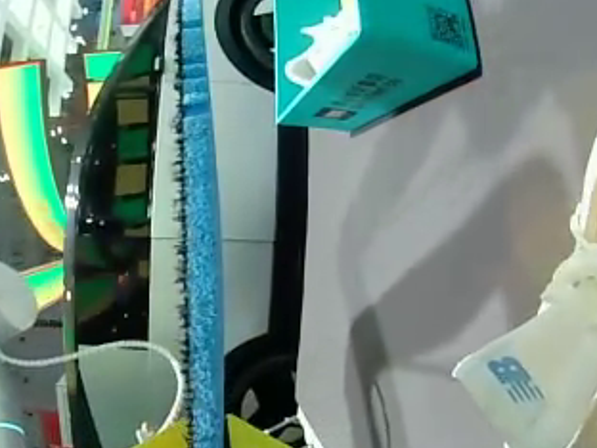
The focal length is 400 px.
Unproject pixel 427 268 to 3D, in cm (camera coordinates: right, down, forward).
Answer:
(15.9, 5.0, 47.7)

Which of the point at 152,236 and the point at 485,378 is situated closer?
the point at 485,378

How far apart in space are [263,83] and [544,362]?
106.97 inches

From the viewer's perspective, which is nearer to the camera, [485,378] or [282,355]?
[485,378]

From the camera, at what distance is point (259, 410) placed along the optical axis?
2549mm

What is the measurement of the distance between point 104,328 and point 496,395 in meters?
2.69

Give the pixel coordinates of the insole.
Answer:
[194, 217]

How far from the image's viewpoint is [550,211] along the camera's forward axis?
29.2cm

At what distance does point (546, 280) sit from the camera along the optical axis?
0.29 meters

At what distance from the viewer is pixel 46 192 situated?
535.5cm

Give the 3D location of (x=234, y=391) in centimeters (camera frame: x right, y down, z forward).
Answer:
(-39.9, 110.5, 250.6)

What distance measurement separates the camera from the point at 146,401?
93.93 inches

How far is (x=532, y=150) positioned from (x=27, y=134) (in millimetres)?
6803

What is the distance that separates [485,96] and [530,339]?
0.30 metres

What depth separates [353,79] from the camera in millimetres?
449

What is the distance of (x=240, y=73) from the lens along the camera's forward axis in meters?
2.59

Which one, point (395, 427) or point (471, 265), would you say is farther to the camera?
point (395, 427)

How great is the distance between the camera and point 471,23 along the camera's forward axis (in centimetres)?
37.1
